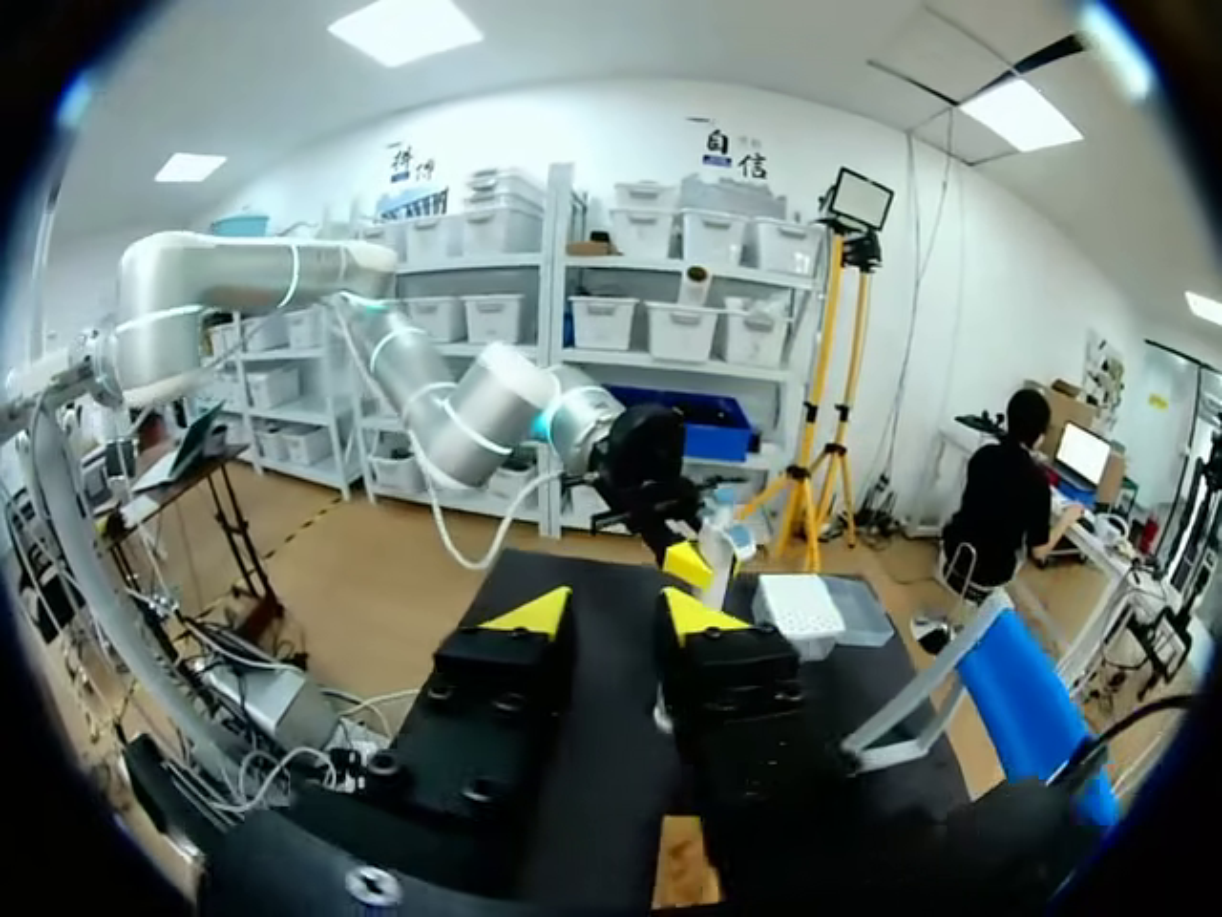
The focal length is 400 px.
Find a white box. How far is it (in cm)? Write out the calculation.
Location: (600, 316)
Edge pixels: (574, 321), (631, 325)
Size in pixels = √((631 − 574)² + (325 − 321)²) = 57 px
True size ≈ 24.7 cm
Distance from the camera = focal length × true size / size in pixels = 400 × 24.7 / 57 = 173.3 cm
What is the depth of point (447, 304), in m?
1.732
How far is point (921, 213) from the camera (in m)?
1.653
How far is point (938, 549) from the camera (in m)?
1.966
